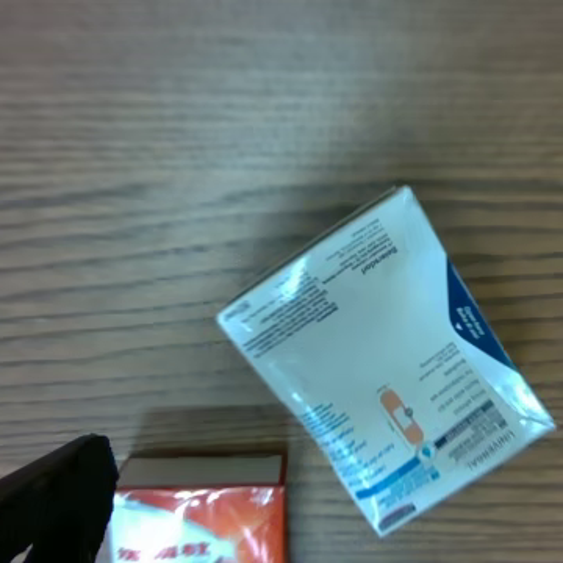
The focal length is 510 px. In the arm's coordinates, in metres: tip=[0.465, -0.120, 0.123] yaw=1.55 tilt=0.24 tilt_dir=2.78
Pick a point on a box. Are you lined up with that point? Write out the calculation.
Box: at (358, 329)
Going straight down, the gripper lands at: (330, 332)
Error right in the image ≈ 0.010 m
Error up in the image ≈ 0.001 m
Image right, in the arm's axes = (cos(yaw), sin(yaw)) = (cos(1.55), sin(1.55)) = (0.021, 1.000)
Image up, in the arm's axes = (-sin(yaw), cos(yaw)) = (-1.000, 0.021)
Move = error right * image right + error up * image up = 0.010 * (0.021, 1.000) + 0.001 * (-1.000, 0.021) = (-0.001, 0.010) m
New position = tip + move = (0.465, -0.120) + (-0.001, 0.010) = (0.464, -0.110) m
Length of the move = sqrt((-0.001)^2 + 0.010^2) = 0.010 m
Lined up (within 0.02 m)? 0.010 < 0.02, so yes
